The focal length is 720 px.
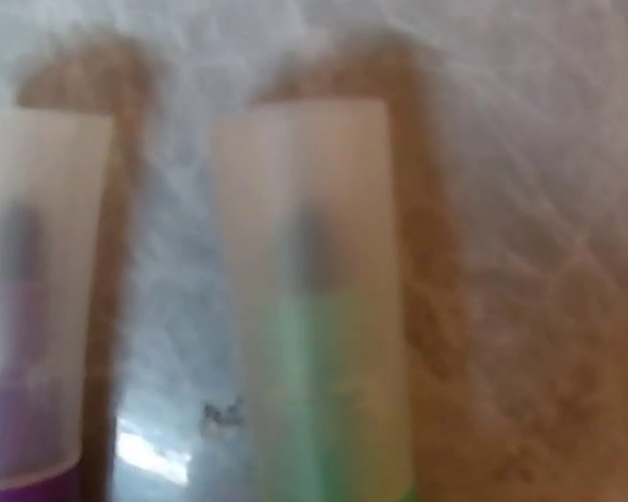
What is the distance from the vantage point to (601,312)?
0.220 feet

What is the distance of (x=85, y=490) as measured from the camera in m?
0.076

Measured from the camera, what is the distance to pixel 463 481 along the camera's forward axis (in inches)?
2.81

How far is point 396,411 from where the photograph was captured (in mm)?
62

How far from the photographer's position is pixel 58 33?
0.068 metres

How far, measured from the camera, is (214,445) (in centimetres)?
7.4

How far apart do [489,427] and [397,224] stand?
0.074 ft

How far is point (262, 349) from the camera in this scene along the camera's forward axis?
0.198 feet

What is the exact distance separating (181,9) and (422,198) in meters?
0.030

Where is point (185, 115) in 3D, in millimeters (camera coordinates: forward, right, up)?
(68, -12, 14)

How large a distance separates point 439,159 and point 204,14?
2.7cm

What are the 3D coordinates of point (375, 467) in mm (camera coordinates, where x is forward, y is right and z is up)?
(60, 5, -19)

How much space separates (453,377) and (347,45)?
0.112ft

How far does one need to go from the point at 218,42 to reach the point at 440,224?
0.028m

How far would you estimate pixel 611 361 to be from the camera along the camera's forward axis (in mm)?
68

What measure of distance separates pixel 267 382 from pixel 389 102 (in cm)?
2.8

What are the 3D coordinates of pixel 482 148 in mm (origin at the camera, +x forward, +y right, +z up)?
(66, 16, 10)

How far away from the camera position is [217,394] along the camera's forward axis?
0.073m
